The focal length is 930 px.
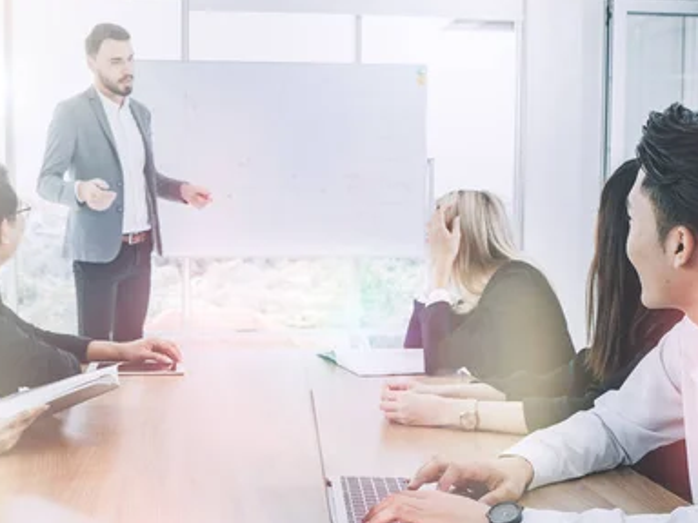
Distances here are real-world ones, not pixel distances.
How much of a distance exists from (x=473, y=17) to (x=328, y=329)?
186 cm

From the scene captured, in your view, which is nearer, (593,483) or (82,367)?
(593,483)

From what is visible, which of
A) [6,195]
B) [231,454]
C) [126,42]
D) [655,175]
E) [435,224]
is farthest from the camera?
[126,42]

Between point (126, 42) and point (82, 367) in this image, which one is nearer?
point (82, 367)

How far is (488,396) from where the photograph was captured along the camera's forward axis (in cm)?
222

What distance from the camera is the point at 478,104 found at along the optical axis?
5138mm

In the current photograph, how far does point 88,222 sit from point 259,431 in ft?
9.53

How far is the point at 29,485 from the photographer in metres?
1.51

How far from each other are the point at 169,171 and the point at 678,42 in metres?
2.82

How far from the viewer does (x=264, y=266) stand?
16.0ft

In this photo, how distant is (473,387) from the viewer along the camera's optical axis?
7.35 ft

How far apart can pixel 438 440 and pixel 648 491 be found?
43 centimetres

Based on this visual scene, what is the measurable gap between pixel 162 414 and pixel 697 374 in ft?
3.68

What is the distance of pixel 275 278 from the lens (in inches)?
194

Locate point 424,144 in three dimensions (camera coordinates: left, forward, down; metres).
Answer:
(-0.39, 4.93, -0.62)

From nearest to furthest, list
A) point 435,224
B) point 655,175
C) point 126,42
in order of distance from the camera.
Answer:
1. point 655,175
2. point 435,224
3. point 126,42

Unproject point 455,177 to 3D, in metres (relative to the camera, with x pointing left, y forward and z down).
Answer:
(-0.57, 5.08, -0.46)

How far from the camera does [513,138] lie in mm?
5160

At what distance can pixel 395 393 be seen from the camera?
202 centimetres

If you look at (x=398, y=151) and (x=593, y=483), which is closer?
(x=593, y=483)

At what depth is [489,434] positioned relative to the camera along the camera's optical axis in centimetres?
188

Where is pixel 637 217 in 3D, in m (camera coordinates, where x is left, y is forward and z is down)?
(-0.43, 1.43, -0.07)

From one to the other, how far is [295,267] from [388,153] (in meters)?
0.77
